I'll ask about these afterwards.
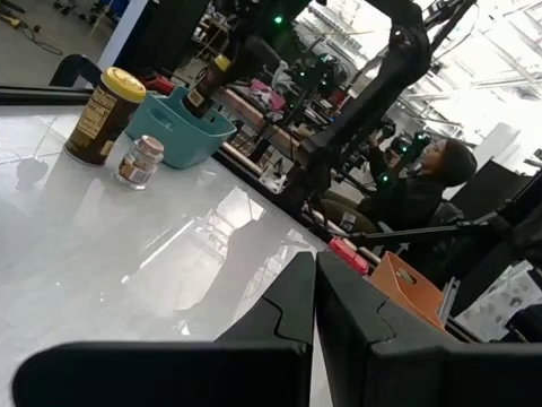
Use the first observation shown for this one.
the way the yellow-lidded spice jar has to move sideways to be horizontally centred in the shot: right.
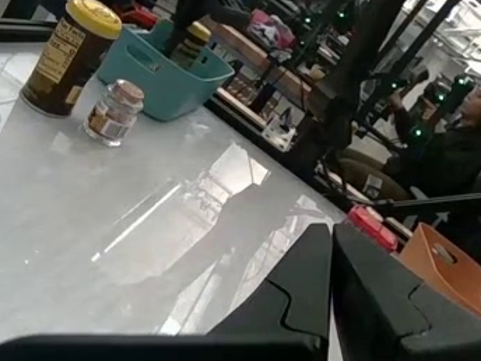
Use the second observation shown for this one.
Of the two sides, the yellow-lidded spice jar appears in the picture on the left.
